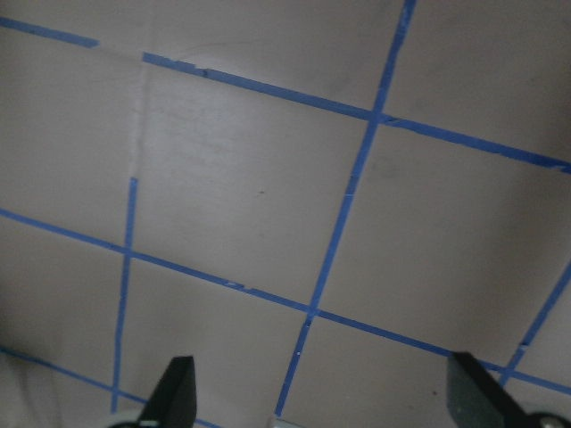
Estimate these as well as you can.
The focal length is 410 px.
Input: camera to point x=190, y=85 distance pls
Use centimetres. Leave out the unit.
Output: 43.0
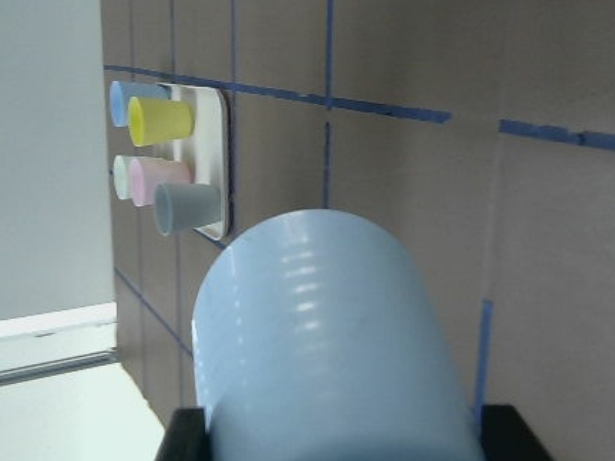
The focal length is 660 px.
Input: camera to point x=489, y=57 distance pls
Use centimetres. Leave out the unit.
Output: 48.4
